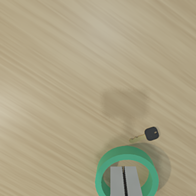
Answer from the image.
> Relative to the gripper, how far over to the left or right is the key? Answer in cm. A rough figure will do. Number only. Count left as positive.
-5
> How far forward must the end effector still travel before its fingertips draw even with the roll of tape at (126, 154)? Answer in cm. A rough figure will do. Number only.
9
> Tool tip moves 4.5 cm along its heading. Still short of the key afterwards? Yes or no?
Yes.
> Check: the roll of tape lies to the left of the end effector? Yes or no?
No.
